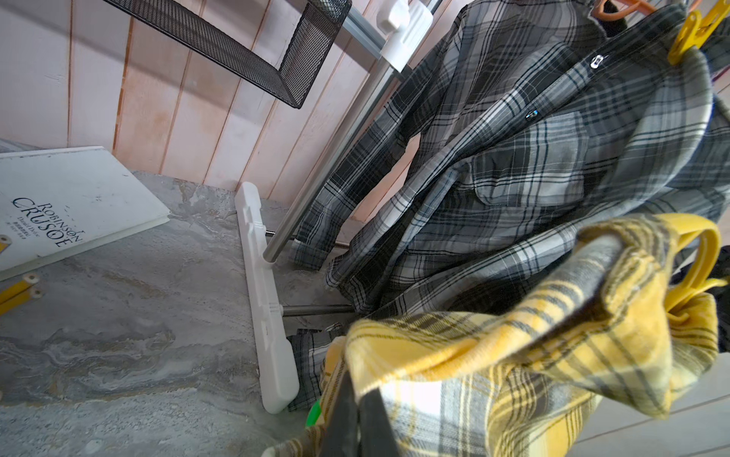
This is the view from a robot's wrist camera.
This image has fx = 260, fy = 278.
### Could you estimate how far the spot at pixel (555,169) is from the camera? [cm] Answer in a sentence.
I'd say 30.0 centimetres.

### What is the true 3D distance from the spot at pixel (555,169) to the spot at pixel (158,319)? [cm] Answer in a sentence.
It comes to 51.1 centimetres.

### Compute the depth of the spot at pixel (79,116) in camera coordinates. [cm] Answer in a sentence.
The camera is 37.2 centimetres from the spot at pixel (79,116).

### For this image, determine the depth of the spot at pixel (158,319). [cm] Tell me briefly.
Around 31.9 centimetres.

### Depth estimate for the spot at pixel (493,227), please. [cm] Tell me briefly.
35.4 centimetres.

